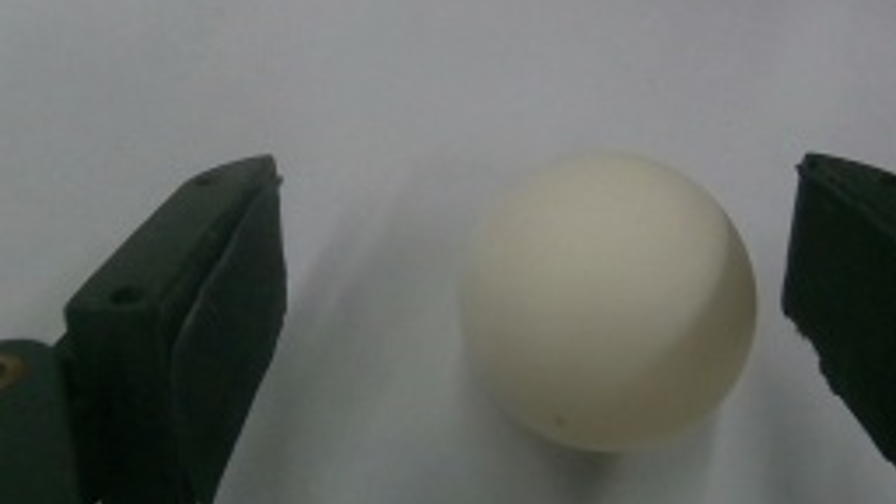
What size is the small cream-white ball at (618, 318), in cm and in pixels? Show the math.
Actual size ≈ 3.8 cm
Opposite edges: (526, 180), (689, 424)
Apparent size = √((689 − 526)² + (424 − 180)²) = 293 px
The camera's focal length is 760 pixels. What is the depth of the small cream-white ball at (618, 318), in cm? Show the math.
Distance = focal length × actual size ÷ apparent size = 760 × 3.8 ÷ 293 = 9.9 cm
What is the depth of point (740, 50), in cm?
17.0
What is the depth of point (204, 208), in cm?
8.2
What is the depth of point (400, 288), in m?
0.126
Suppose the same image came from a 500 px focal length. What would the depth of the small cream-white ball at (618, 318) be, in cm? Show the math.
Distance = focal length × actual size ÷ apparent size = 500 × 3.8 ÷ 293 = 6.5 cm
